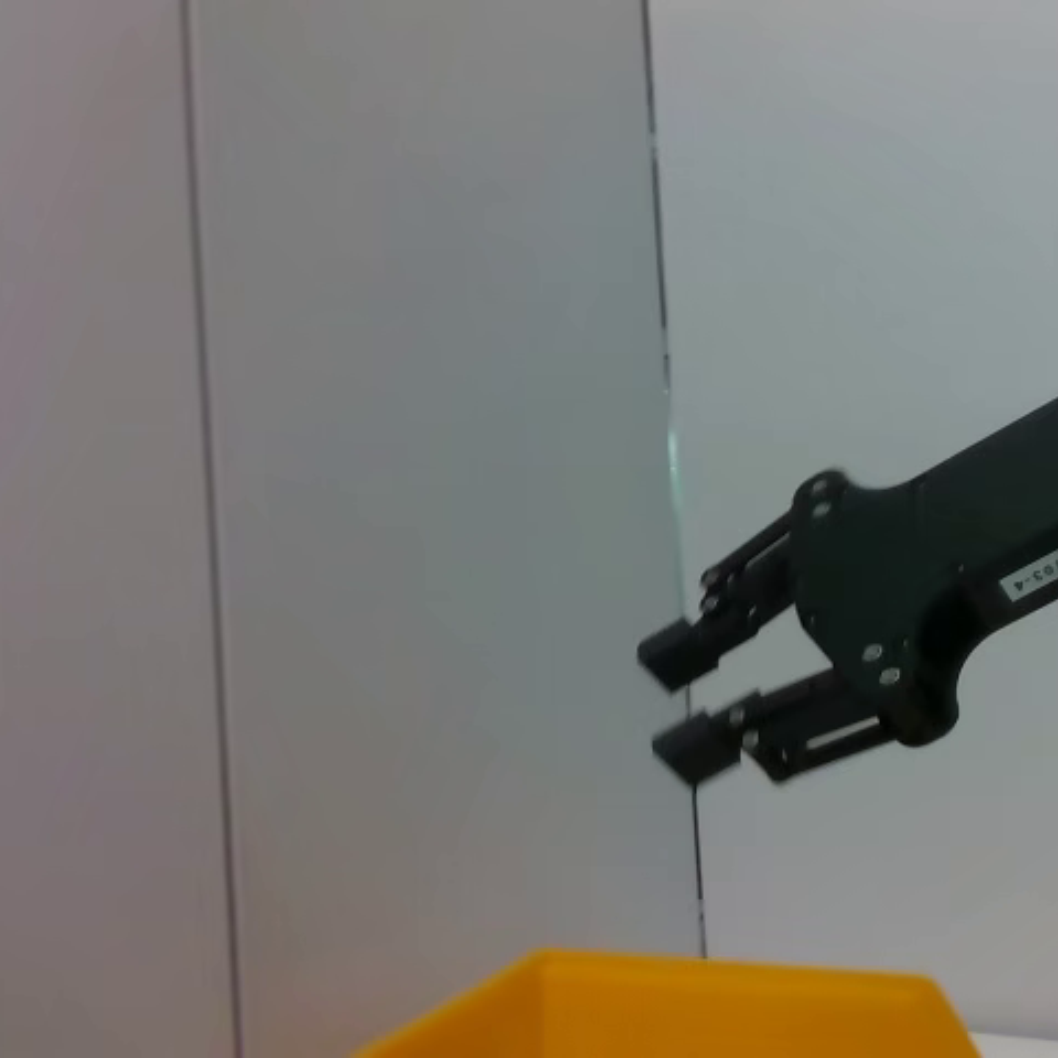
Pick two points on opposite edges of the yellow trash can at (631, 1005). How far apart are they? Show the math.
Actual size ≈ 19.9 cm
Edge pixels: (446, 1005), (948, 1005)
Size in the image = 948 - 446 = 502 px
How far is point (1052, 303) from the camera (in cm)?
80.4
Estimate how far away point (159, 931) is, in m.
0.509
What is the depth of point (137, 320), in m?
0.519
